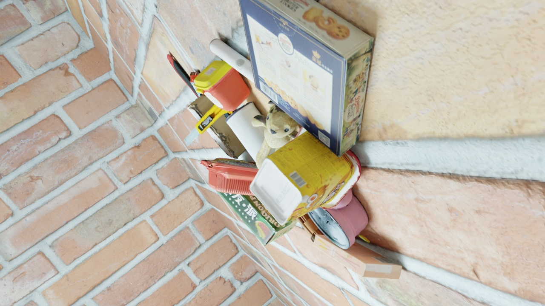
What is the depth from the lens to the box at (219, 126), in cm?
94.7
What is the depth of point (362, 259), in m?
0.708
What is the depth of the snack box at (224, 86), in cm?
74.5
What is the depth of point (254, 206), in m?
1.004
